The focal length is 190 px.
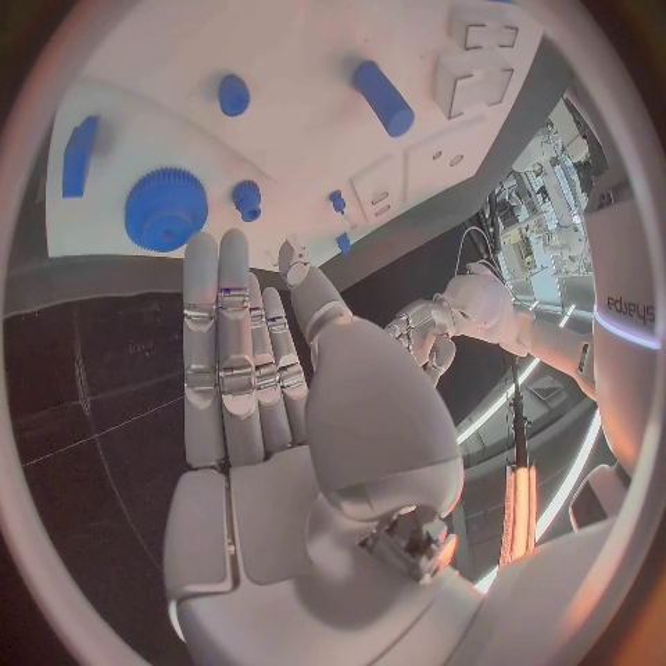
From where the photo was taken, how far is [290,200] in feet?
0.542

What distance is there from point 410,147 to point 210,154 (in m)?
0.183

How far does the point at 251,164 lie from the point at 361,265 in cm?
47.2

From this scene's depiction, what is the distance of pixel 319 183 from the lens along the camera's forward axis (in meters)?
0.161

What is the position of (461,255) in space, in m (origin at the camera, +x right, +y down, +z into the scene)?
(0.573, -0.261, 0.649)

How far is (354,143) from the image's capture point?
0.126m

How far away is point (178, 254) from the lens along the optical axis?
0.461ft

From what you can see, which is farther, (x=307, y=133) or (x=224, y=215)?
(x=224, y=215)

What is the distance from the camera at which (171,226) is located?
0.090 metres

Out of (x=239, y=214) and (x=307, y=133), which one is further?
(x=239, y=214)

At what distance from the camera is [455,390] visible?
3.474 feet

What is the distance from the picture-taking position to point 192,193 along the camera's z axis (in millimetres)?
90

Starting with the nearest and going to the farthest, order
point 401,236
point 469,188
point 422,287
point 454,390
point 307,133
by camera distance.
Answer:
point 307,133, point 469,188, point 401,236, point 422,287, point 454,390

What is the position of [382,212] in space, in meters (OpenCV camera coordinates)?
(0.085, -0.146, 0.256)

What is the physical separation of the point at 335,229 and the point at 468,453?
353.9 centimetres

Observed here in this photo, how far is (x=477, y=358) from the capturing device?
98.8 centimetres

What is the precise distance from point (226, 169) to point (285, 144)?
4.3cm
